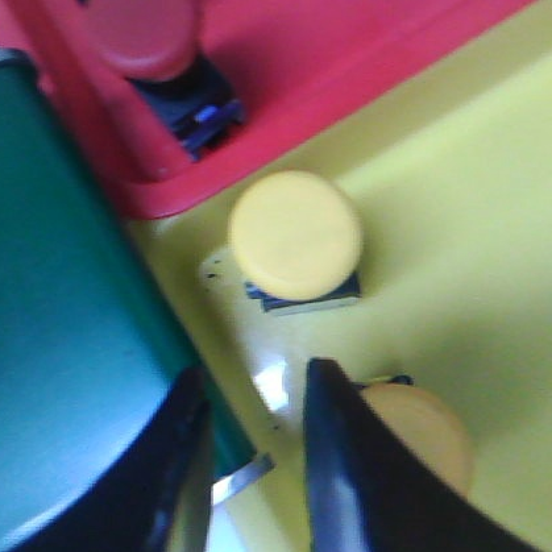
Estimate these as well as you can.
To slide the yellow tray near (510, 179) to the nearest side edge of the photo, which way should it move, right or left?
Right.
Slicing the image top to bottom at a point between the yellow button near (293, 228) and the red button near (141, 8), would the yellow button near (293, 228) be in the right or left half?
Right.
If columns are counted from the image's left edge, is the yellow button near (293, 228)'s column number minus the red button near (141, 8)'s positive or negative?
Positive.
